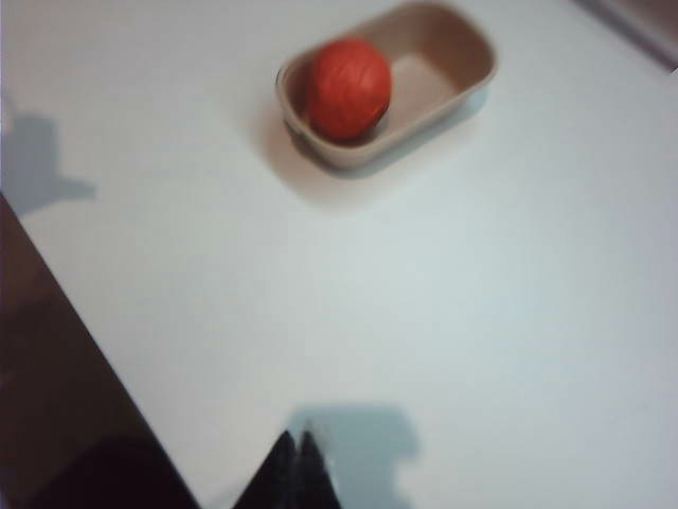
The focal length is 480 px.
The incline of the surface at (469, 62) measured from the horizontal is 69°.
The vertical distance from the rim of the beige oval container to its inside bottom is 49 mm.
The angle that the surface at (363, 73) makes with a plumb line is 68°.
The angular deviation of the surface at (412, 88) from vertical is 89°.
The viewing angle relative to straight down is 25°.
